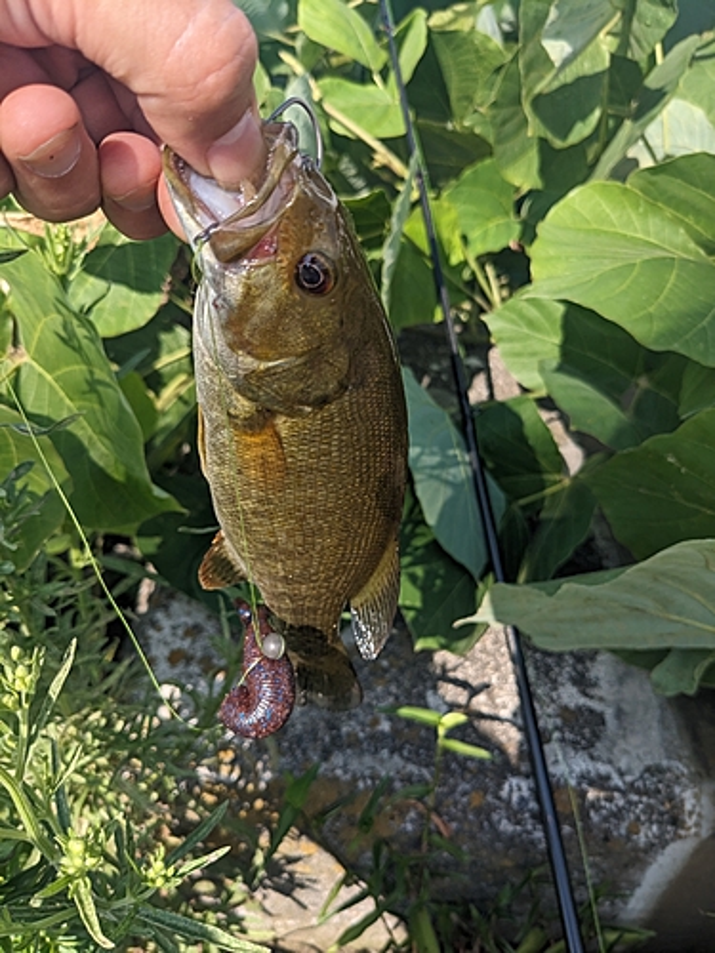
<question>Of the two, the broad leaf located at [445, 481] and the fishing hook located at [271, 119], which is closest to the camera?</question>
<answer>the fishing hook</answer>
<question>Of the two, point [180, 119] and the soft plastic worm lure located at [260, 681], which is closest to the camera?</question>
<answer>point [180, 119]</answer>
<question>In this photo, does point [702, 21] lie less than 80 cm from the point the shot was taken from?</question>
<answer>yes</answer>
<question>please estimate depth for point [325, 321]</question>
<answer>~35.1 cm</answer>
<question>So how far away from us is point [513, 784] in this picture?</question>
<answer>~53.4 cm</answer>
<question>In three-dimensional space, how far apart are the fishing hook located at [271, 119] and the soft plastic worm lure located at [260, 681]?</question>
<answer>~14.8 cm</answer>
